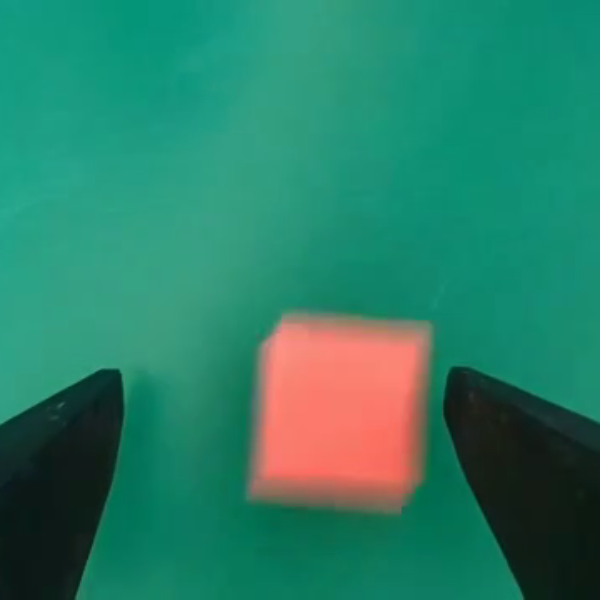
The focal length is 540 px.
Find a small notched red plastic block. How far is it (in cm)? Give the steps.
Position in the image: (345, 365)
Edges: (257, 407), (423, 418)
Span in pixels = sqrt((423 - 257)**2 + (418 - 407)**2) = 166 px
Real span ~ 3.2 cm
Depth = focal length * real span / span in pixels = 540 * 3.2 / 166 = 10.4 cm
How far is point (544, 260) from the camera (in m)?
0.124
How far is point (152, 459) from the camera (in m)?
0.120
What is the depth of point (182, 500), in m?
0.118
